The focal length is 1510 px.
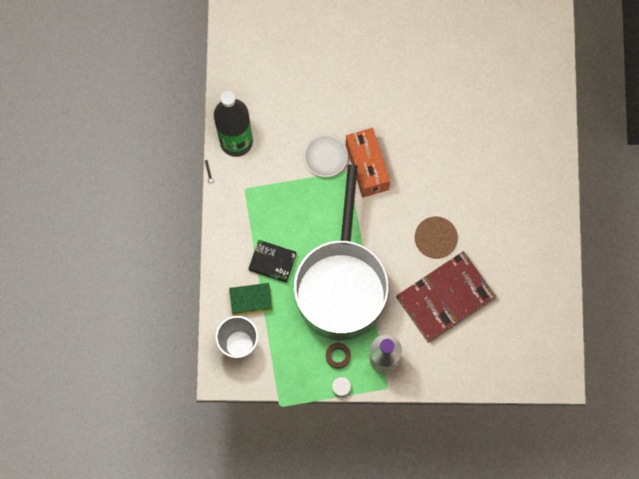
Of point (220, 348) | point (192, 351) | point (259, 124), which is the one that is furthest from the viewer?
point (192, 351)

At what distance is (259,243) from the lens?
333.7cm

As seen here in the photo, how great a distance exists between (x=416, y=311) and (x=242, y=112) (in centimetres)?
57.7

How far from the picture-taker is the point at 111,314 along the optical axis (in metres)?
4.012

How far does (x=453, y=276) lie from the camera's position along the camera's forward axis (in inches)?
130.74

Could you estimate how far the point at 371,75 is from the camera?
3.459 m

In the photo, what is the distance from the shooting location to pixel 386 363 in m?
3.172

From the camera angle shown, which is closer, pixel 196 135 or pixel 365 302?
pixel 365 302

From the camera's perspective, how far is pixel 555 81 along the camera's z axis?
11.326 ft

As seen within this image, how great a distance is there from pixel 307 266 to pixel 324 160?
10.09 inches

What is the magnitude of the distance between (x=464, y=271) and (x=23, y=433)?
1325mm

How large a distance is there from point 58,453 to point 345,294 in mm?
1038

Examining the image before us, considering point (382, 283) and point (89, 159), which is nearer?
point (382, 283)

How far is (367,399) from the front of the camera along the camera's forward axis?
3284 millimetres

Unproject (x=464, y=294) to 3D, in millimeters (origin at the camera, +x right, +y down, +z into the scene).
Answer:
(317, 120, 3311)

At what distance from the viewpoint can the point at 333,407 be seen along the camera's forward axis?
3.951 metres

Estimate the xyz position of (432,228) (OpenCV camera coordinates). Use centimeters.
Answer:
(25.2, -2.4, 336.9)

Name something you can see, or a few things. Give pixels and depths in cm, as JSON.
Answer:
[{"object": "bowl", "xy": [325, 156], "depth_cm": 341.0}]
